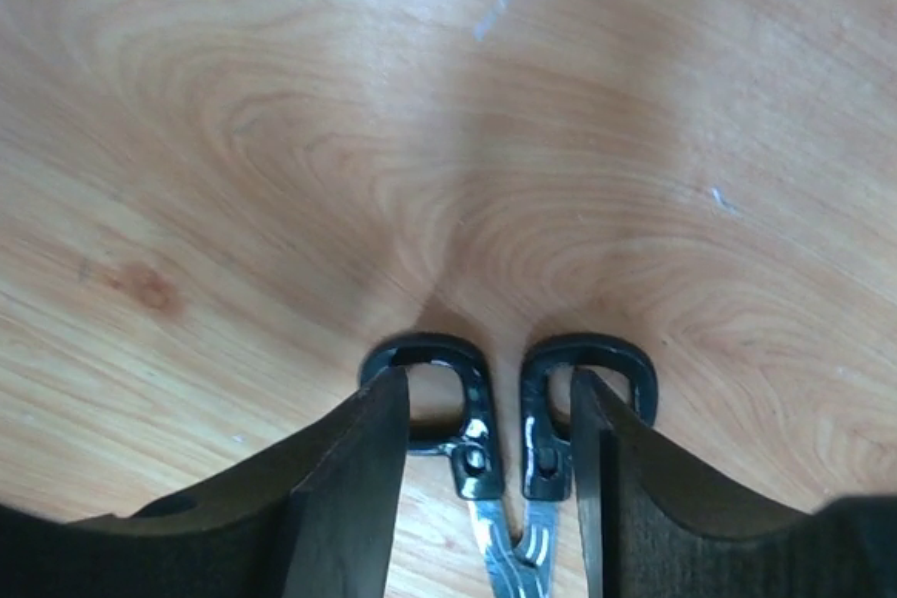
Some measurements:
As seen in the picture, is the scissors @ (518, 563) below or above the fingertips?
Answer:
Below
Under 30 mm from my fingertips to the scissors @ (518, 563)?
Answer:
No
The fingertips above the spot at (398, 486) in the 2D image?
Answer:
Yes
